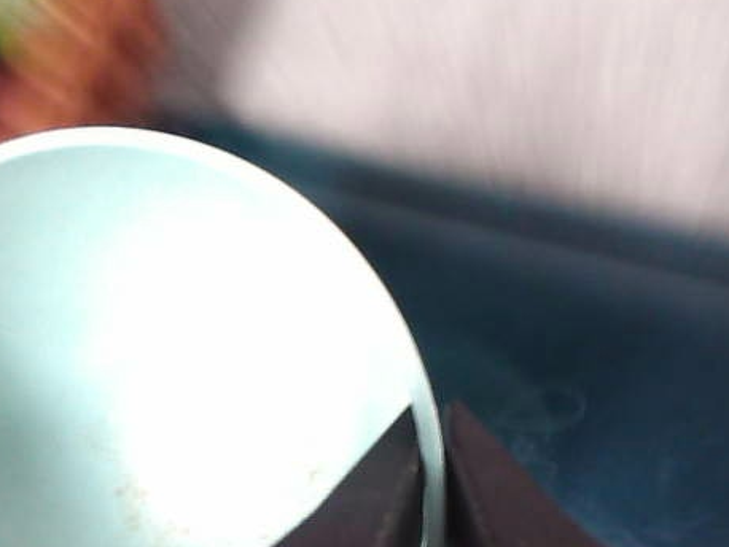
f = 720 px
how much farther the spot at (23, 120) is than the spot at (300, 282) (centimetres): 8.2
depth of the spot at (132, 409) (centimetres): 16.7
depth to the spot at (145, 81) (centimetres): 27.3
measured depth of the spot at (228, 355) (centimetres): 16.3
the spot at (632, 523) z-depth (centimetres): 20.8
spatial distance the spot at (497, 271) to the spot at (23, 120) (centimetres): 15.5
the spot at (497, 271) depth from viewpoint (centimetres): 23.6
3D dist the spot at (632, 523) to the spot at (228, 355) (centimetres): 13.0
